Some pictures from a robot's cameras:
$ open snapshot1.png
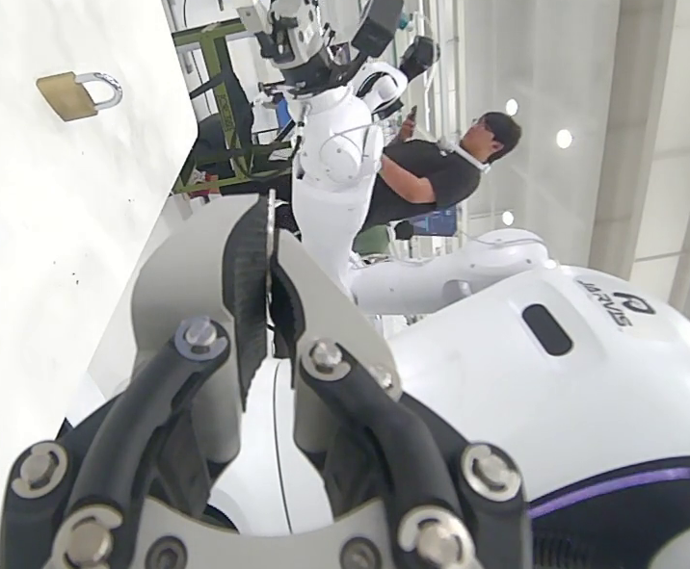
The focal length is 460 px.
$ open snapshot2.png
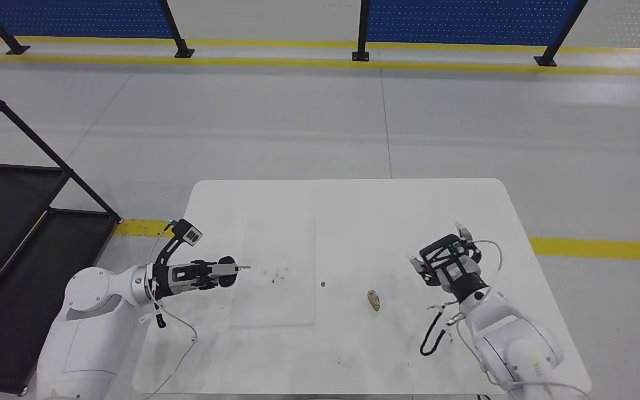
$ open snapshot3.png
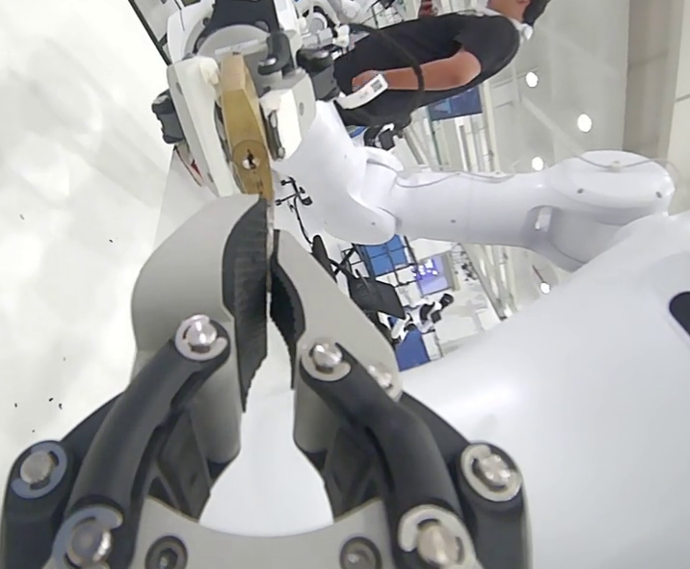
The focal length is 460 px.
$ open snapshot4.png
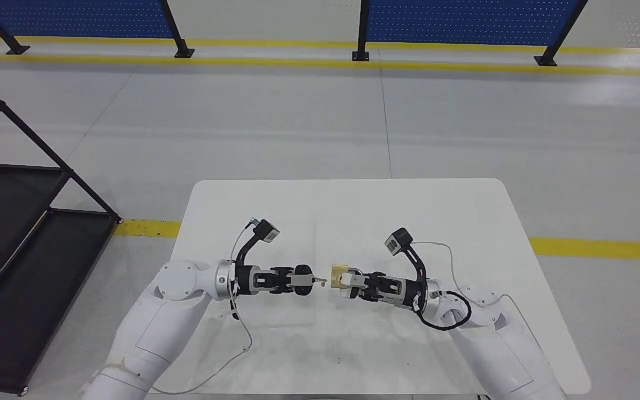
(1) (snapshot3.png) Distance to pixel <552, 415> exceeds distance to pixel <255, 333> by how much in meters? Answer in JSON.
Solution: {"answer_m": 0.25}
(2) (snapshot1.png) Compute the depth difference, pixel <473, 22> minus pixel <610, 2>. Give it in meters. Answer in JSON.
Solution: {"answer_m": 1.39}
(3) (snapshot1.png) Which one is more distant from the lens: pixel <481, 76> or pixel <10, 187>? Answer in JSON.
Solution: {"answer": "pixel <481, 76>"}
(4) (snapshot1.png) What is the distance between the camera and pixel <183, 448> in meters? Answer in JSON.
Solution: {"answer_m": 0.08}
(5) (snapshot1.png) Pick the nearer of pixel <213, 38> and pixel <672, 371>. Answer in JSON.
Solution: {"answer": "pixel <672, 371>"}
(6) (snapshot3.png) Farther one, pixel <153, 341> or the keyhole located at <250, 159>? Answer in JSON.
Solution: {"answer": "keyhole located at <250, 159>"}
